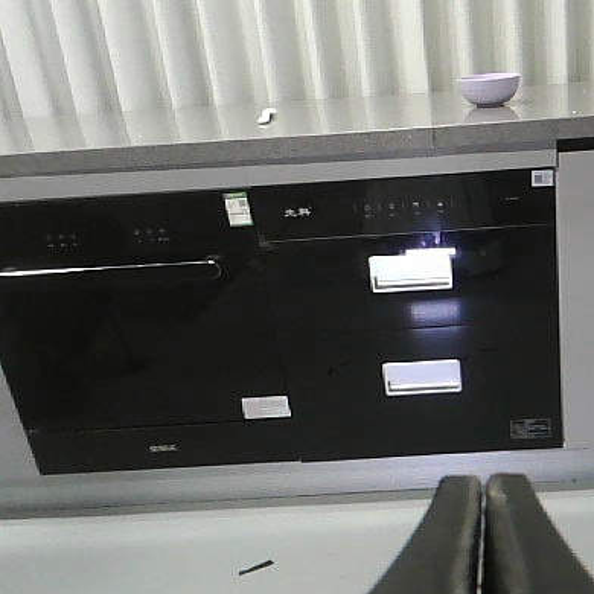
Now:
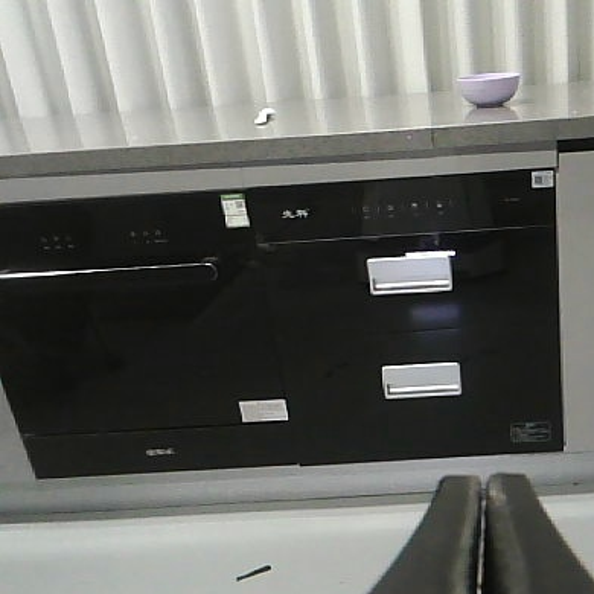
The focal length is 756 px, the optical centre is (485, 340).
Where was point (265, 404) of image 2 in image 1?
[267, 401]
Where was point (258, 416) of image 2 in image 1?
[260, 413]
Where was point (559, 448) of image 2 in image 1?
[558, 445]
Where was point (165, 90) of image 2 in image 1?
[167, 90]
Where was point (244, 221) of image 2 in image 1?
[247, 220]
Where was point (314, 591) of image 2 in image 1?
[316, 586]
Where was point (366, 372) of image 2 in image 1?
[367, 369]
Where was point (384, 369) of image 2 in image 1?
[385, 366]
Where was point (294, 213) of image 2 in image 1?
[296, 212]
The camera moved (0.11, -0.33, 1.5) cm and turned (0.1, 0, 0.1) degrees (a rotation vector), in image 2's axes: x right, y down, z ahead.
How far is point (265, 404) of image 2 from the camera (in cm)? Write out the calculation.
In image 1: (267, 401)
Lens distortion: small
With the camera's turn undone = (267, 401) rotated by (-0.1, 0, -0.1) degrees = (267, 403)
Parallax in x = 267 − 265 = 2 px, too small to triangulate
Depth ≈ 161.0 cm
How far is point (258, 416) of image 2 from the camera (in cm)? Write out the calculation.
In image 1: (260, 413)
Lens distortion: small
With the camera's turn undone = (260, 413) rotated by (-0.1, 0, -0.1) degrees = (260, 415)
Parallax in x = 260 − 258 = 2 px, too small to triangulate
Depth ≈ 162.3 cm
